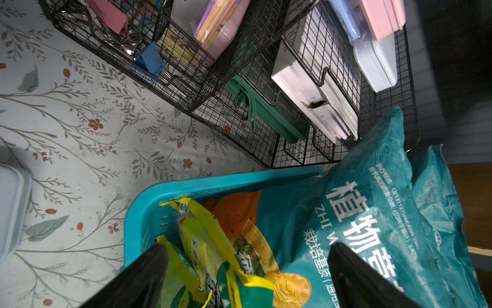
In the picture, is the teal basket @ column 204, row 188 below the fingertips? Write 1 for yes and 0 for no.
0.
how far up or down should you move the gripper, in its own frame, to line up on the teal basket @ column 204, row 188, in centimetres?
Go 3.3 cm down.
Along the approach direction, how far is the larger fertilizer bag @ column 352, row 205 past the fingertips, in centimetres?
6.1 cm in the pointing direction.
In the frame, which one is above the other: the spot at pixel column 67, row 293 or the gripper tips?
The gripper tips appear above the spot at pixel column 67, row 293 in the frame.
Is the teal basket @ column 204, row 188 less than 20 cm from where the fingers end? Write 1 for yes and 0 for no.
1
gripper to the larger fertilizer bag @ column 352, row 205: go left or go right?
From what I can see, right.
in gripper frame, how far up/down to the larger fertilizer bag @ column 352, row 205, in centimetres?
It's 2.5 cm down in the gripper's frame.
